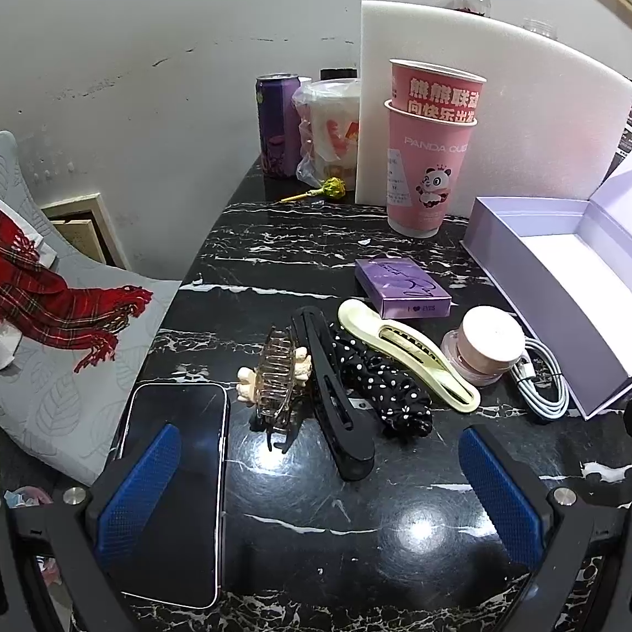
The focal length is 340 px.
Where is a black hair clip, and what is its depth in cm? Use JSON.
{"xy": [332, 389], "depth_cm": 20.6}
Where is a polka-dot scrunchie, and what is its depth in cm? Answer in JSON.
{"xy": [387, 386], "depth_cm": 20.3}
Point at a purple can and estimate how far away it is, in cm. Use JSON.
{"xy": [277, 124], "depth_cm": 37.0}
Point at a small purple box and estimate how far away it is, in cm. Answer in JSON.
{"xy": [403, 287], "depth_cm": 23.1}
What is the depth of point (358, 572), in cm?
14.7
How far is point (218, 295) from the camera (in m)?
0.285
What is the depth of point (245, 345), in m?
0.250
